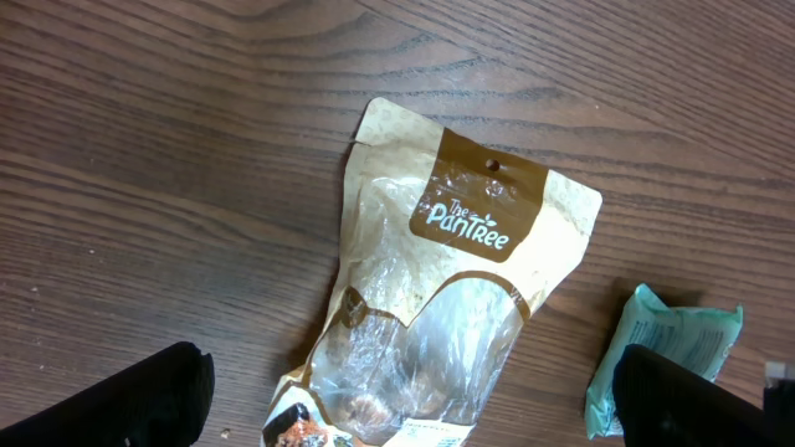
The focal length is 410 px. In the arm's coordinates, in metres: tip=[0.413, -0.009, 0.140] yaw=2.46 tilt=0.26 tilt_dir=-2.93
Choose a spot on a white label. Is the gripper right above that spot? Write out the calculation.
White label: pixel (424, 428)
Spot straight below the gripper: (359, 232)
Error right in the picture ≈ 0.037 m
Error up in the picture ≈ -0.125 m
Picture right, in the arm's axes = (cos(yaw), sin(yaw)) = (cos(2.46), sin(2.46)) = (-0.777, 0.630)
Picture up, in the arm's axes = (-sin(yaw), cos(yaw)) = (-0.630, -0.777)
Move = error right · picture right + error up · picture up = 0.037 · (-0.777, 0.630) + (-0.125) · (-0.630, -0.777) = (0.050, 0.120) m
Target = tip + move = (0.413, -0.009) + (0.050, 0.120) = (0.463, 0.111) m
Length of the move = √(0.050² + 0.120²) = 0.130 m
Lined up (within 0.02 m)? 0.130 ≥ 0.02, so no
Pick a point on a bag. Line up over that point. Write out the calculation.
Bag: pixel (467, 222)
Spot straight below the gripper: (359, 232)
Error right in the picture ≈ 0.060 m
Error up in the picture ≈ 0.001 m
Picture right, in the arm's axes = (cos(yaw), sin(yaw)) = (cos(2.46), sin(2.46)) = (-0.777, 0.630)
Picture up, in the arm's axes = (-sin(yaw), cos(yaw)) = (-0.630, -0.777)
Move = error right · picture right + error up · picture up = 0.060 · (-0.777, 0.630) + 0.001 · (-0.630, -0.777) = (-0.047, 0.037) m
Target = tip + move = (0.413, -0.009) + (-0.047, 0.037) = (0.366, 0.028) m
Length of the move = √((-0.047)² + 0.037²) = 0.060 m
Lined up before moving (within 0.02 m)? 0.060 ≥ 0.02, so no
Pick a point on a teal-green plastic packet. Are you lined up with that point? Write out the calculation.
Teal-green plastic packet: pixel (691, 334)
Spot straight below the gripper: (359, 232)
Error right in the picture ≈ 0.213 m
Error up in the picture ≈ -0.075 m
Picture right, in the arm's axes = (cos(yaw), sin(yaw)) = (cos(2.46), sin(2.46)) = (-0.777, 0.630)
Picture up, in the arm's axes = (-sin(yaw), cos(yaw)) = (-0.630, -0.777)
Move = error right · picture right + error up · picture up = 0.213 · (-0.777, 0.630) + (-0.075) · (-0.630, -0.777) = (-0.118, 0.192) m
Target = tip + move = (0.413, -0.009) + (-0.118, 0.192) = (0.295, 0.183) m
Length of the move = √((-0.118)² + 0.192²) = 0.225 m
Lined up (within 0.02 m)? 0.225 ≥ 0.02, so no
